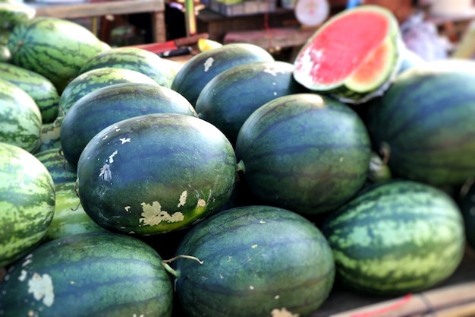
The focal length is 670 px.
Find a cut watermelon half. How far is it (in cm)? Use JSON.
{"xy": [351, 55], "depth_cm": 131.9}
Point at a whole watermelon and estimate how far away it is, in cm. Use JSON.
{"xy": [303, 153], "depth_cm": 125.0}
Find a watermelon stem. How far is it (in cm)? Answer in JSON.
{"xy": [174, 258], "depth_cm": 122.3}
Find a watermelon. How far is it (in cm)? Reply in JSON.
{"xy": [155, 174], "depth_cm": 121.1}
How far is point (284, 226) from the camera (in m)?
1.222
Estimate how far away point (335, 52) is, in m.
1.365
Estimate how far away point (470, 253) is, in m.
1.262
